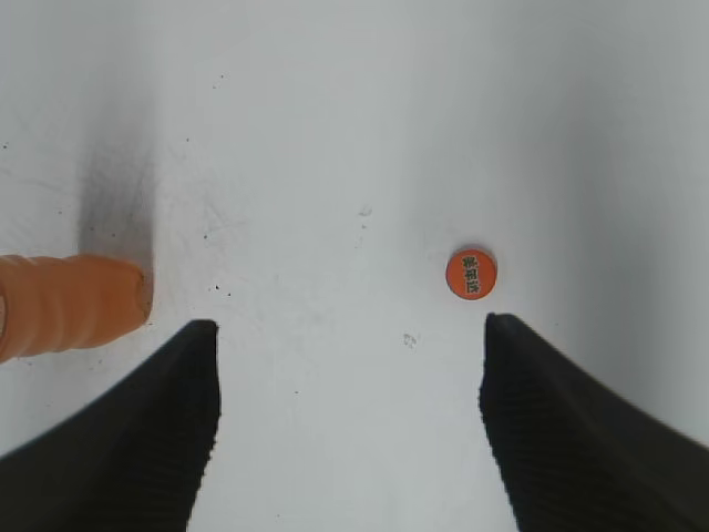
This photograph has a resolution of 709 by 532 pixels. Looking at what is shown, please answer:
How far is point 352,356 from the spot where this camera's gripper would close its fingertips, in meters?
0.220

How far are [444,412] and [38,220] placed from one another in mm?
312

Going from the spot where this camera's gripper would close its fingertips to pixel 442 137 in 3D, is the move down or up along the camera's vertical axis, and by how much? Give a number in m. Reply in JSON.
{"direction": "up", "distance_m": 0.090}

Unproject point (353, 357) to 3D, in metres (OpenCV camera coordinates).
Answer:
(-0.002, 0.069, 0.336)

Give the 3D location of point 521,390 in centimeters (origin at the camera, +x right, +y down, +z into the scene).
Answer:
(2.9, 2.6, 9.6)

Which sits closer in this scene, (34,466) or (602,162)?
(34,466)

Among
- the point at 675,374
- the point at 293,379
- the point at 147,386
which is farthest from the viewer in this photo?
the point at 293,379

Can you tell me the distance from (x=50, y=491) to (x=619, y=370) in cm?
30.0

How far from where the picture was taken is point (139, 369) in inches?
3.72

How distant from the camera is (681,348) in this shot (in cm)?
29.3

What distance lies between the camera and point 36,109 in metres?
0.396

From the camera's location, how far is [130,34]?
37.8 cm

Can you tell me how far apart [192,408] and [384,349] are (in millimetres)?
238

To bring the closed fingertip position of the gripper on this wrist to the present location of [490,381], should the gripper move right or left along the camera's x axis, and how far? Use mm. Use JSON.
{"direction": "right", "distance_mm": 29}

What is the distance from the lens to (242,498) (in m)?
0.352

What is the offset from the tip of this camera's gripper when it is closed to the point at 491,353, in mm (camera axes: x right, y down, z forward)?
(29, -4, -10)

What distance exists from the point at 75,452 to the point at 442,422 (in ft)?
0.909

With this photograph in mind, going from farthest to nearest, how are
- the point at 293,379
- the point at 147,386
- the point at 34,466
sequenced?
the point at 293,379 > the point at 147,386 > the point at 34,466

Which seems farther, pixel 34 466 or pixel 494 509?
pixel 494 509

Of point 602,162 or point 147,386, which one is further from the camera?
point 602,162

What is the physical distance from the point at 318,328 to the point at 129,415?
0.863ft

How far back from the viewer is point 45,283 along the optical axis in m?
0.287

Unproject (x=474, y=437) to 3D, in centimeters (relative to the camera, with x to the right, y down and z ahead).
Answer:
(6.9, 11.1, 31.8)

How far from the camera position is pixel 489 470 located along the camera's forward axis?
0.316 meters

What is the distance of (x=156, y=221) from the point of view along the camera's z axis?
37.1cm

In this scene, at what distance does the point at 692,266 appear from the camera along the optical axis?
11.52 inches

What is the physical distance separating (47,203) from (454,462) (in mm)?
328
